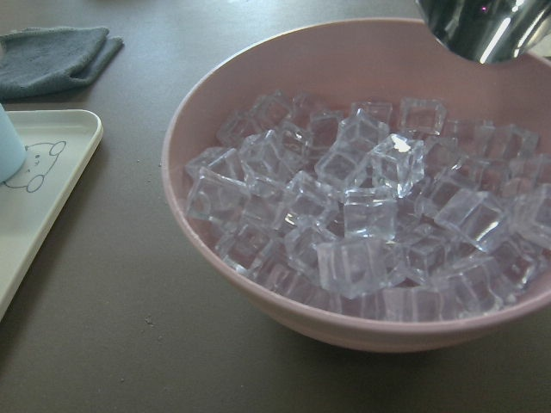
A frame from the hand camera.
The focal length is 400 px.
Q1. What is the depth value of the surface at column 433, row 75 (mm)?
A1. Close to 254 millimetres.

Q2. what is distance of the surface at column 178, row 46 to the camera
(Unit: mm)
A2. Estimated at 445 millimetres.

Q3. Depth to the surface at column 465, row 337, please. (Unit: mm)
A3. Maybe 138 millimetres.

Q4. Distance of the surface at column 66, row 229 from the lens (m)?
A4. Estimated at 0.292 metres.

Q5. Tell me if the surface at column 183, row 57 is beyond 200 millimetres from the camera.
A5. Yes

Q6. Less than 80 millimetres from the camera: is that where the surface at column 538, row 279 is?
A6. No

